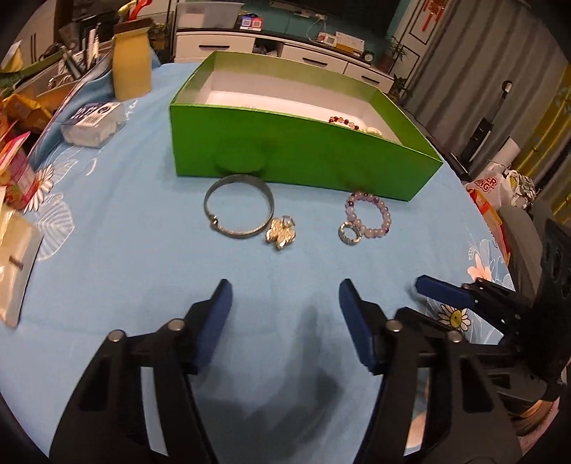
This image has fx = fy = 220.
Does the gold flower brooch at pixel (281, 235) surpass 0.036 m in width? Nope
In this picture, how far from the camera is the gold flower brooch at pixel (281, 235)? 16.2 cm
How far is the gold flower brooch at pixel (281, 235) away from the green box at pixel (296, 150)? 7.1 cm
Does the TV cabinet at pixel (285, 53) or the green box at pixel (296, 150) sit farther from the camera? The TV cabinet
